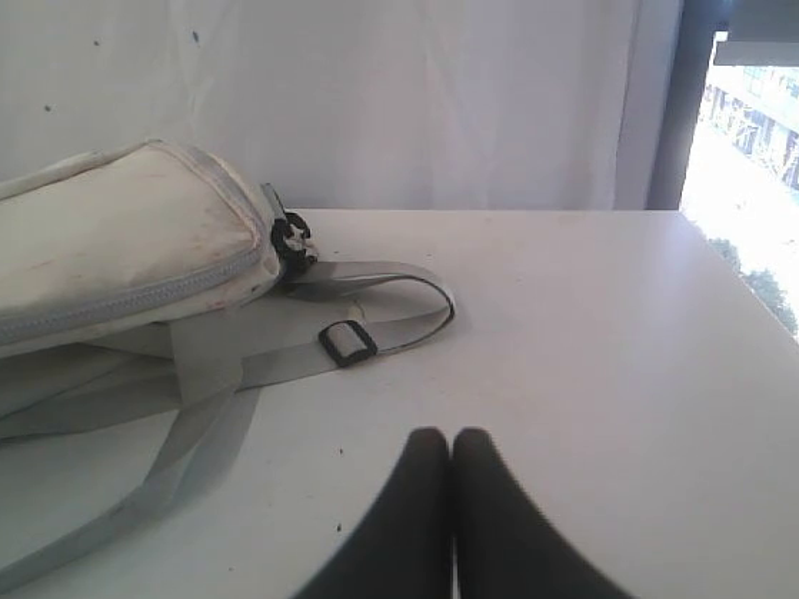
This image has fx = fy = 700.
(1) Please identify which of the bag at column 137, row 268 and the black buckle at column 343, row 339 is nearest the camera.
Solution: The bag.
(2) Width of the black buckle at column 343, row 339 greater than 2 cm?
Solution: Yes.
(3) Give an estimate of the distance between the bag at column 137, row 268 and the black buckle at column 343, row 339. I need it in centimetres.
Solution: 15 cm.
